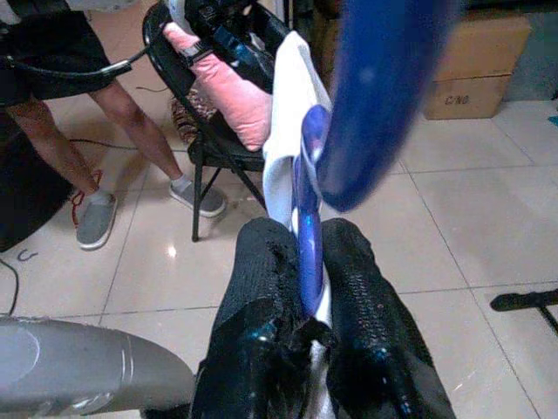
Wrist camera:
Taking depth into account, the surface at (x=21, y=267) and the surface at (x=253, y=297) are 145.2 centimeters apart.
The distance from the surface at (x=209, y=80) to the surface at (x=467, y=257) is 91.4 centimeters.
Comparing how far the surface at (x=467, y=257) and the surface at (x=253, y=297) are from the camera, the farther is the surface at (x=467, y=257).
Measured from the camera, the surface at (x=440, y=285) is 101.7 centimeters away.
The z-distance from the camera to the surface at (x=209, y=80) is 88.1 centimeters.
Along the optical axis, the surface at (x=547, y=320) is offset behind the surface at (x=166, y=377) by 48.6 centimeters.
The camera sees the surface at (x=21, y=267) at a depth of 120.0 centimeters.
